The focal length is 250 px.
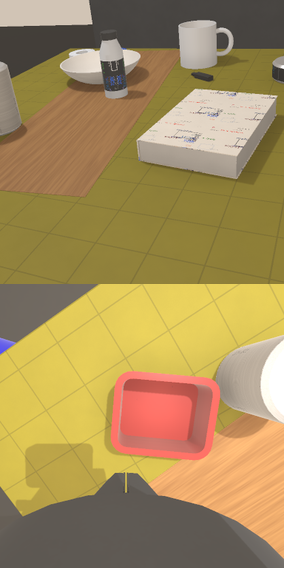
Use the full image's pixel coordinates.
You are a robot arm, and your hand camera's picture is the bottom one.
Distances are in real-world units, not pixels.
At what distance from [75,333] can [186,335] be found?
0.416 feet

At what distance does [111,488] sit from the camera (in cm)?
12.1

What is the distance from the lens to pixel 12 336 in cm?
101.3

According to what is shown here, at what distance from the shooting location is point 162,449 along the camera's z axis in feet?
0.844

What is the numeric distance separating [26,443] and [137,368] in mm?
167

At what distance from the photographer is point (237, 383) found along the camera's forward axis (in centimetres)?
23.6

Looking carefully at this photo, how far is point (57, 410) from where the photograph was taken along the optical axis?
29.7 cm

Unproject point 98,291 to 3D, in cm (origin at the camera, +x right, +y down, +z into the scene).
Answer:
(-4.9, -15.0, 27.4)

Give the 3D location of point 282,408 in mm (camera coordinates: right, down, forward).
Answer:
(104, -13, 195)

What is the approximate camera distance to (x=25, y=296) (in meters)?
0.987

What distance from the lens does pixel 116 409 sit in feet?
0.799

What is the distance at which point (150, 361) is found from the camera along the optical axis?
0.956 ft

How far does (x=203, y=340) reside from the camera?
0.289 metres

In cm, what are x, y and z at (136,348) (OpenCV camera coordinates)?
(-0.7, -8.9, 28.8)
